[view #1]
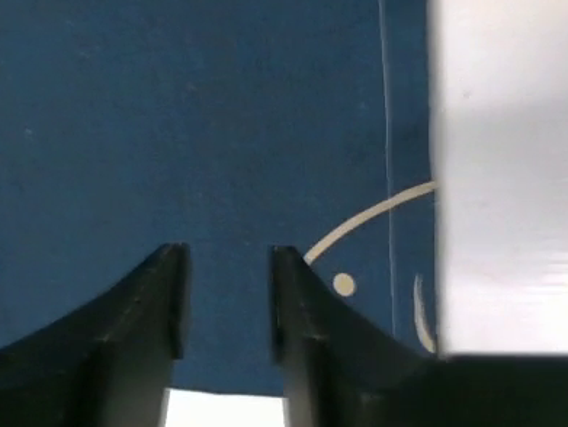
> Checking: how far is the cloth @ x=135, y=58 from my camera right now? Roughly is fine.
About 268 mm.
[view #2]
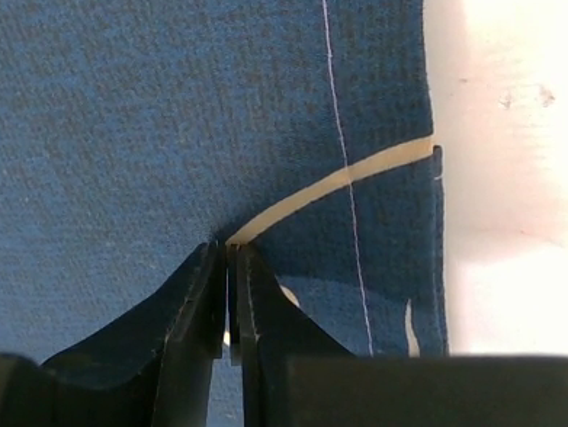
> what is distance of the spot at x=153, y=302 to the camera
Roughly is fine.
About 102 mm.
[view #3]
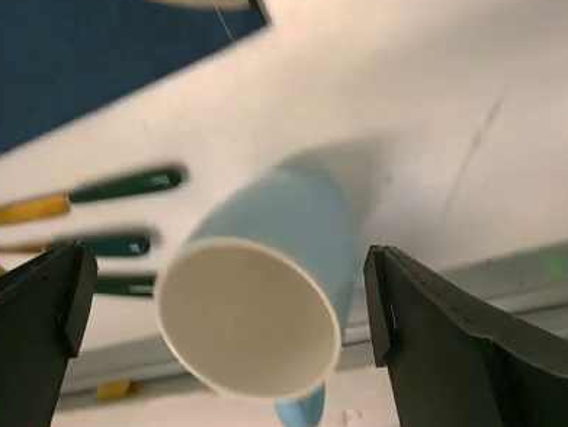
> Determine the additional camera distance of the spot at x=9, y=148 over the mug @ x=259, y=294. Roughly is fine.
About 76 mm.
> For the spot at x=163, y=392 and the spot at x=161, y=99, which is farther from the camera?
The spot at x=163, y=392.
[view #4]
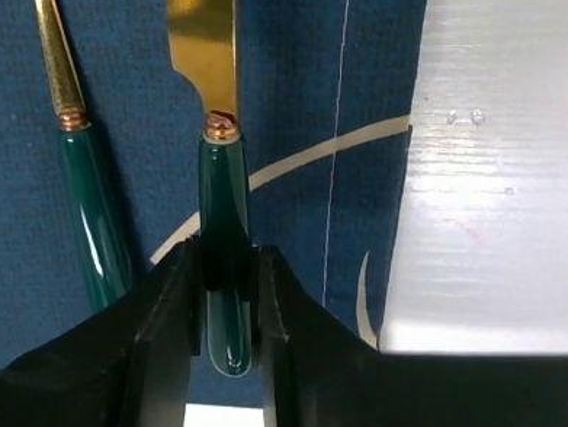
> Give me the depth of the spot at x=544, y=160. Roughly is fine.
About 157 mm.
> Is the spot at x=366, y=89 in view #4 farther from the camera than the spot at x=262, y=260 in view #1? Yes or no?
No.
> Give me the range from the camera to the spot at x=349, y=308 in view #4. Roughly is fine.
About 184 mm.
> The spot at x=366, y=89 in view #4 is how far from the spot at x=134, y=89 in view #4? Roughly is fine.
About 61 mm.
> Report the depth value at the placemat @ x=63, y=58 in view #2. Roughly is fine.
About 125 mm.
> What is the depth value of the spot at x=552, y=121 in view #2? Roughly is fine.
About 110 mm.
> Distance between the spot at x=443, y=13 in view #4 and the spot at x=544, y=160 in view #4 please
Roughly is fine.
About 50 mm.
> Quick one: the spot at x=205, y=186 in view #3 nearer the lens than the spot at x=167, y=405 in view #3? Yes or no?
Yes.
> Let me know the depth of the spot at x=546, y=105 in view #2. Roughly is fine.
About 109 mm.
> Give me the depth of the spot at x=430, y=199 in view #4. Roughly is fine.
About 165 mm.
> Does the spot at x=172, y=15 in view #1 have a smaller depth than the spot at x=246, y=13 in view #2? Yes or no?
No.
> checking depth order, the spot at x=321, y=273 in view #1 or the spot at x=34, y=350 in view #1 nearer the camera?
The spot at x=34, y=350 in view #1.
